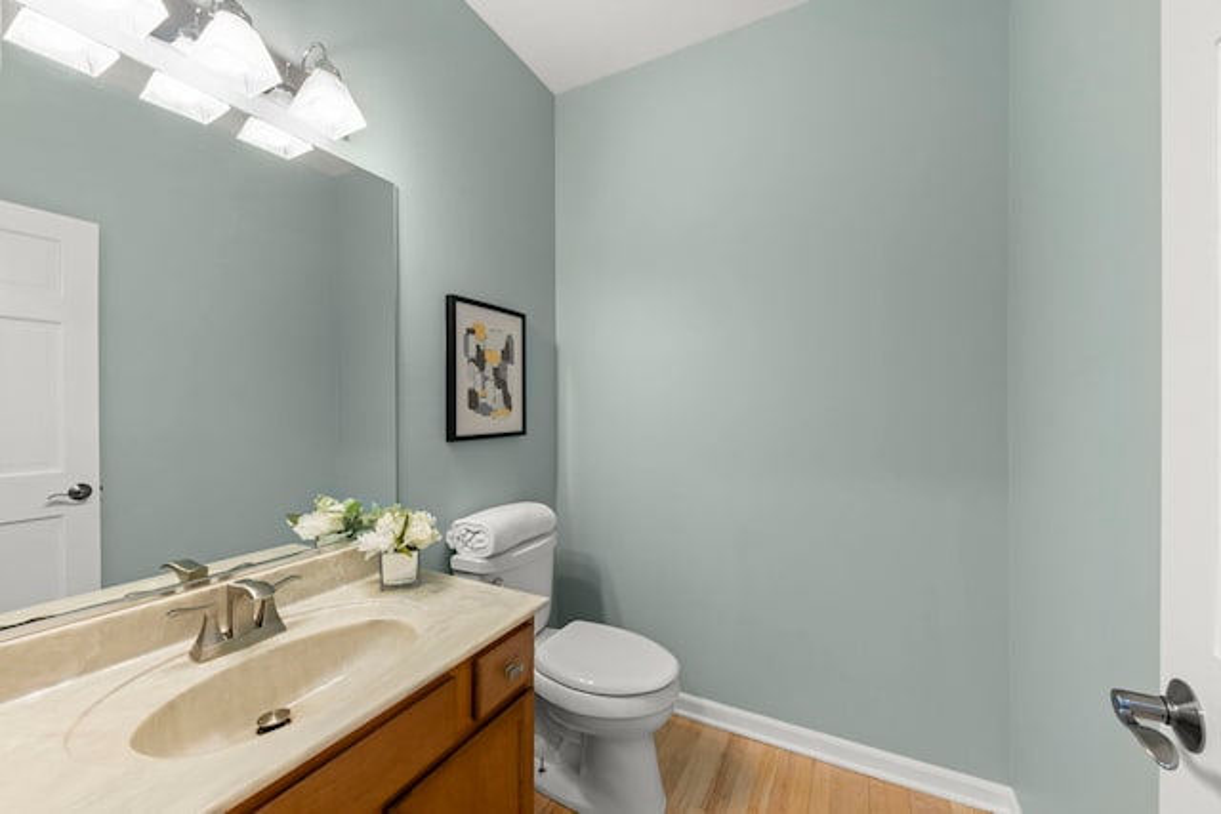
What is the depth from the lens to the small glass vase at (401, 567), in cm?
123.0
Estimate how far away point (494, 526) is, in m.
1.573
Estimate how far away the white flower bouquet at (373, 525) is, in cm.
122.2
